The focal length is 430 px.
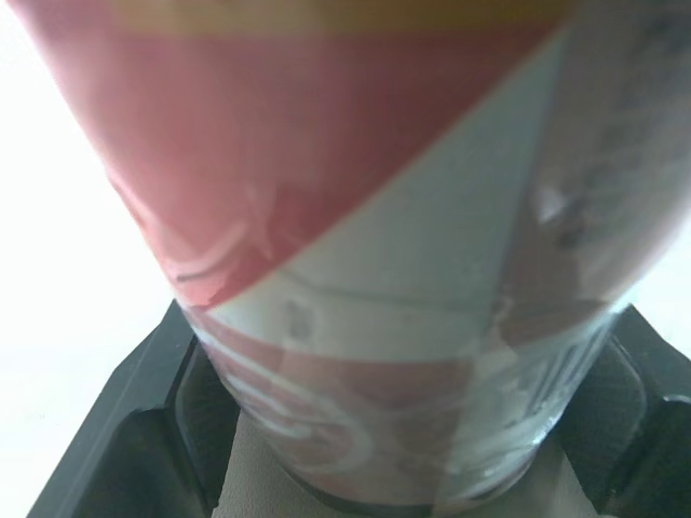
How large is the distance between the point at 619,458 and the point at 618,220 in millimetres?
36

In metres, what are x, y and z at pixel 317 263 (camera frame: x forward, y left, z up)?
(0.047, 0.003, -0.001)

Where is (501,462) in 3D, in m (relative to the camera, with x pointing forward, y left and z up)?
(0.064, -0.024, -0.031)

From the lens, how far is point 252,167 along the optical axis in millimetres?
42

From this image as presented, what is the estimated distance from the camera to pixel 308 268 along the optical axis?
1.86 inches

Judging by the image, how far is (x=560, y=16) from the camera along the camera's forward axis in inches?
1.38

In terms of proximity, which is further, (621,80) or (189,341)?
(189,341)

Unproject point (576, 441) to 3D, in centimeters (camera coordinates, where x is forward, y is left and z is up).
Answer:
(6.8, -3.7, -3.0)

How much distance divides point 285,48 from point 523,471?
0.246ft

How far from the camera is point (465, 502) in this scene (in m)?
0.068

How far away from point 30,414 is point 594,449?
120 mm

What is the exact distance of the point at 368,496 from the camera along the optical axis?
0.213 ft

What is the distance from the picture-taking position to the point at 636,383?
58 millimetres

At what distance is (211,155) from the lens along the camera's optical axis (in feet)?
0.137

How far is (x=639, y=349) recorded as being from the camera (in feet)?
0.198

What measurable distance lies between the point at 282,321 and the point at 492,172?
0.098 ft

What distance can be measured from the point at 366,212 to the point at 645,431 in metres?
0.050

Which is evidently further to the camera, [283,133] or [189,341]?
[189,341]

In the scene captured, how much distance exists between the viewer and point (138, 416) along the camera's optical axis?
5.6 cm

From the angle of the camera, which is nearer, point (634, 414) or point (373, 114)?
point (373, 114)
